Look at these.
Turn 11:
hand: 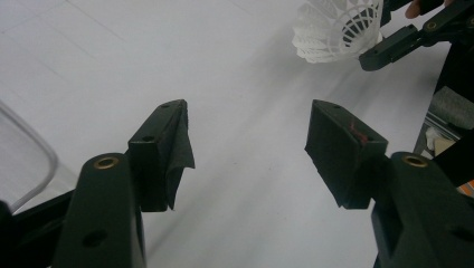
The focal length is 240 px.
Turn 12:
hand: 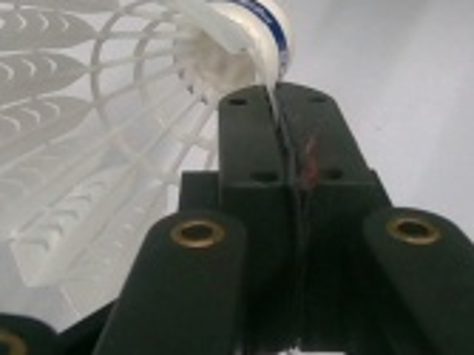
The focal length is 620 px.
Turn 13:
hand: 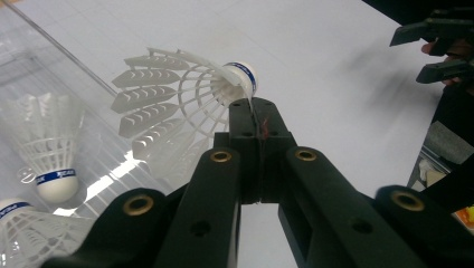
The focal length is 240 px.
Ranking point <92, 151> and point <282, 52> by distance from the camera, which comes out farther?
Point <282, 52>.
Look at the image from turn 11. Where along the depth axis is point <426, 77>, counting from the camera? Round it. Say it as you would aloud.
Twenty-eight centimetres.
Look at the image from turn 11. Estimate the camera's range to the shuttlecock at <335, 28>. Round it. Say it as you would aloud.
Nineteen centimetres.
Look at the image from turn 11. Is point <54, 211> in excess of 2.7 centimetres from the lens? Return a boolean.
True
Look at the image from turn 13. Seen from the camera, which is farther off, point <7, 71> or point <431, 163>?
Point <431, 163>.
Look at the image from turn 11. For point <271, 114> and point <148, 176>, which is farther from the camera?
Point <271, 114>.
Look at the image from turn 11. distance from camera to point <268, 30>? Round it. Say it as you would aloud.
Twenty-six centimetres.
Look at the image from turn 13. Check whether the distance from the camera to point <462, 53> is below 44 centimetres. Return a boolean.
True
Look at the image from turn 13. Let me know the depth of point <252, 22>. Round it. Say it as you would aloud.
Thirty-eight centimetres.
